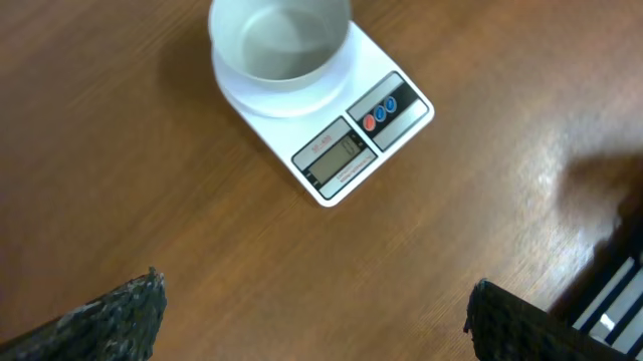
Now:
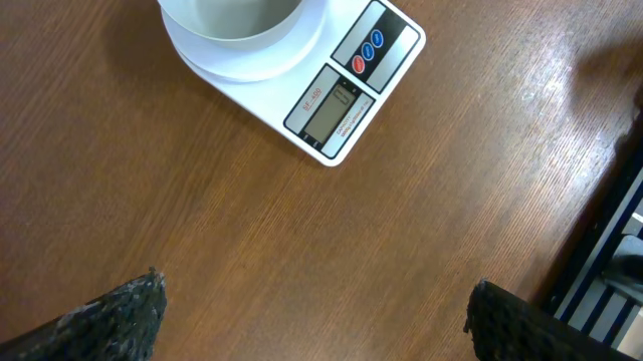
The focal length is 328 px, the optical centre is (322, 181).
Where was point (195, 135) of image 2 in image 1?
[212, 152]
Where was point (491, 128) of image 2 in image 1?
[480, 205]
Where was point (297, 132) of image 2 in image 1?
[302, 169]
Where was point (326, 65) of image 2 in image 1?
[340, 117]
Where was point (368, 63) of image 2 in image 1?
[378, 123]
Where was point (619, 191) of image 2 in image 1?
[592, 291]
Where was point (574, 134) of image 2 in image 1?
[556, 228]
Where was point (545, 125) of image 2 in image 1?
[530, 214]
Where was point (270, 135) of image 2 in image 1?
[278, 167]
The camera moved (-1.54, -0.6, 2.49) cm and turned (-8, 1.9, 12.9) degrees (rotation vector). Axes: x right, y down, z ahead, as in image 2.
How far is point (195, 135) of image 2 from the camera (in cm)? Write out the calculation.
In image 1: (212, 152)
Lens distortion: small
Without the rotation = (212, 152) rotated by (8, -1.9, -12.9) degrees = (189, 132)
Disparity in x = 189 − 195 = -6 px, too small to triangulate
Estimated depth ≈ 31.0 cm
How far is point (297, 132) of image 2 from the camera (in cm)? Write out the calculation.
In image 1: (302, 169)
Lens distortion: small
Without the rotation = (302, 169) rotated by (8, -1.9, -12.9) degrees = (283, 129)
Disparity in x = 283 − 297 = -14 px
Pixels from centre = 283 − 322 = -39 px
Depth = (focal length × move right − pixels from centre × move ahead) / disparity = (328 × (-1.54) − (-39) × 2.49) / (-14) = (-505.12 − (-97.11)) / (-14) = -408.01 / (-14) = 29.1 cm
